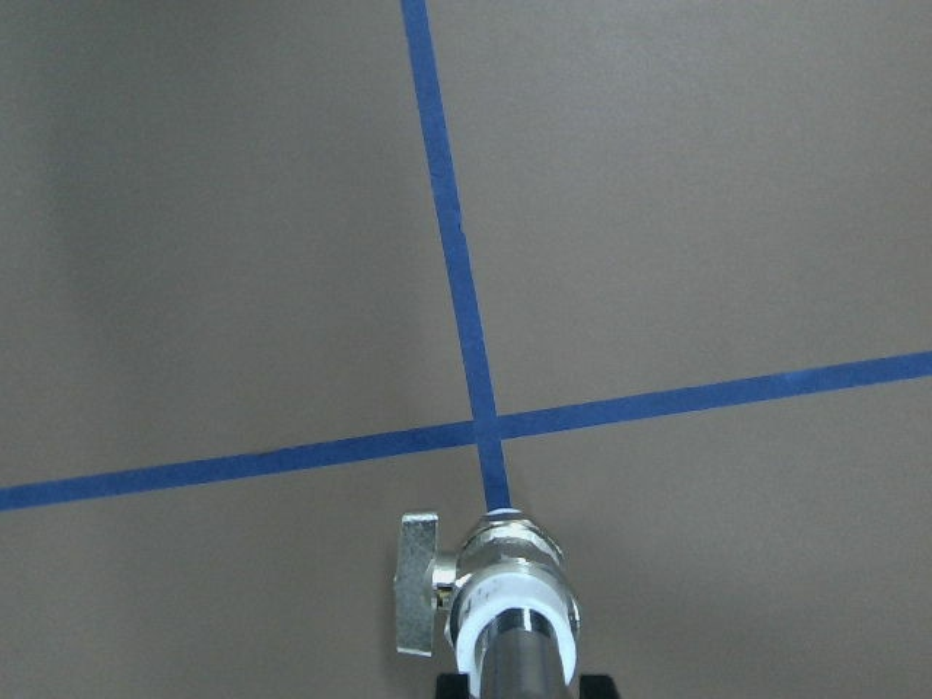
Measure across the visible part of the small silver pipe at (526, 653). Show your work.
Actual size: about 2.0 cm
Edges: (481, 653), (558, 653)
Size in the image = 558 - 481 = 77 px
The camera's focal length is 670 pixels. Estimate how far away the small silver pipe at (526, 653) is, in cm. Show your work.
Depth = focal length * actual size / size in the image = 670 * 2.0 / 77 = 17.4 cm
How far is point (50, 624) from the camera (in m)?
0.29
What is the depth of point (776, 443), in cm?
27.2
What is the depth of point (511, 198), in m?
0.28
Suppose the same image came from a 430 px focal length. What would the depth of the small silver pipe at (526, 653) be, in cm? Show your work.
Depth = focal length * actual size / size in the image = 430 * 2.0 / 77 = 11.2 cm
